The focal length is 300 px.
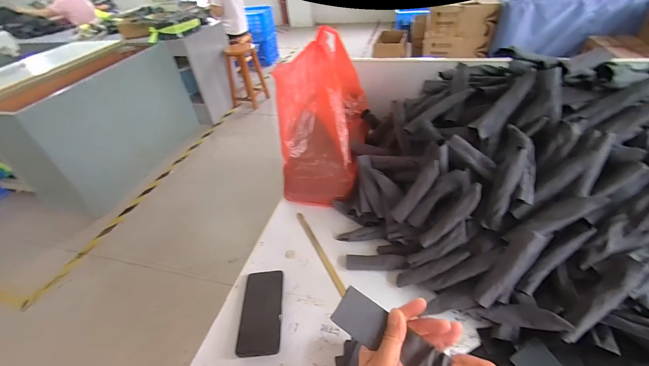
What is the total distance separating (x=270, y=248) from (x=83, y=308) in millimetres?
1452

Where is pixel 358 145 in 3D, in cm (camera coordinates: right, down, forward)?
(9.0, -9.9, 77.4)

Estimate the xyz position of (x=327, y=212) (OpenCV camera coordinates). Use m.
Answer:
(0.007, 0.076, 0.763)

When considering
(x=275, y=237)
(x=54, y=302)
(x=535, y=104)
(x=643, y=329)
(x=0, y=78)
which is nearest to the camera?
(x=643, y=329)

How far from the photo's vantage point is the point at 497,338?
50.0 cm

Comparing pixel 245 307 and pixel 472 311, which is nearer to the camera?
pixel 472 311

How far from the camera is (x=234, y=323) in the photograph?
55.9 cm

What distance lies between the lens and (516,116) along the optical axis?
0.552 meters

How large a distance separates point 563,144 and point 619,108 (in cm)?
9.9

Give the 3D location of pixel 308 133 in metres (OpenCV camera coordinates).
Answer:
(-0.040, -0.120, 0.725)

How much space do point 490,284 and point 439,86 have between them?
0.436 metres

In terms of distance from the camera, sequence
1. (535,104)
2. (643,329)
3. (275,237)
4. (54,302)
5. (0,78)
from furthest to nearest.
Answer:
(0,78) → (54,302) → (275,237) → (535,104) → (643,329)

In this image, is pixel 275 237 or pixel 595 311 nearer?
pixel 595 311

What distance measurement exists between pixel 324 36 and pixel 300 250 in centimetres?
51.4

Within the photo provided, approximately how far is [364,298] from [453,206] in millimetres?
304

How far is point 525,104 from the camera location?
542mm

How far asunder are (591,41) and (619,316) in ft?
8.126

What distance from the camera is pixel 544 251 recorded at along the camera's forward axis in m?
0.484

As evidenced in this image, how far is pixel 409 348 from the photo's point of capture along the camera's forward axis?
1.064 ft

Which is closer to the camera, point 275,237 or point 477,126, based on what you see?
point 477,126

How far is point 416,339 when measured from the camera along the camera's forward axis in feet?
1.075

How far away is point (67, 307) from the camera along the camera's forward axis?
1524 mm

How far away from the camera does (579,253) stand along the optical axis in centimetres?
47.2
